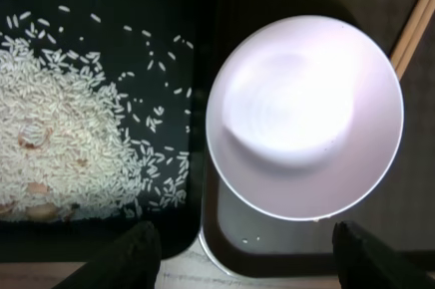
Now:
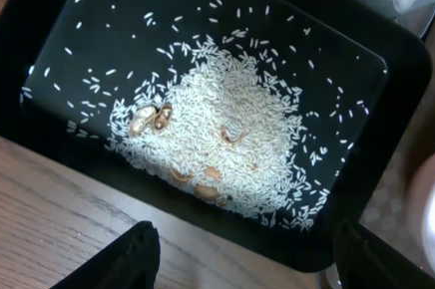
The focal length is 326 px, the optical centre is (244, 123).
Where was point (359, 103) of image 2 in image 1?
[177, 39]
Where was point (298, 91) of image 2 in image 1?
[95, 56]
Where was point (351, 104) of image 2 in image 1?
[168, 44]
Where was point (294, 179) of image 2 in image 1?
[141, 156]
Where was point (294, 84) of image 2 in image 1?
[87, 50]
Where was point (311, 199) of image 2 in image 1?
[171, 169]
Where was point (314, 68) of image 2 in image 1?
[102, 21]
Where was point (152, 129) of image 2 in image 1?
out of view
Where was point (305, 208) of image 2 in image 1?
[169, 181]
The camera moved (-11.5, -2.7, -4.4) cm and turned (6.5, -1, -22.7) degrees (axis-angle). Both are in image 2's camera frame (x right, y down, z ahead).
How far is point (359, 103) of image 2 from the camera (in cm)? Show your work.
Same point in image 1: (177, 39)
Lens distortion: small
Corrected for the turn = (177, 39) rotated by (-6.5, 1, 22.7) degrees = (214, 59)
Shift in x = 214 - 359 = -145 px
Pixels from centre = 214 - 244 = -30 px
Depth = (focal length · move right - pixels from centre · move ahead) / shift = (326 · (-11.5) - (-30) · (-4.4)) / (-145) = (-3749 - 132) / (-145) = -3881 / (-145) = 26.8 cm
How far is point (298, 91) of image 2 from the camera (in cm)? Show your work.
Same point in image 1: (95, 56)
Lens distortion: small
Corrected for the turn = (95, 56) rotated by (-6.5, 1, 22.7) degrees = (134, 44)
Shift in x = 134 - 298 = -164 px
Pixels from centre = 134 - 244 = -110 px
Depth = (focal length · move right - pixels from centre · move ahead) / shift = (326 · (-11.5) - (-110) · (-4.4)) / (-164) = (-3749 - 484) / (-164) = -4233 / (-164) = 25.8 cm
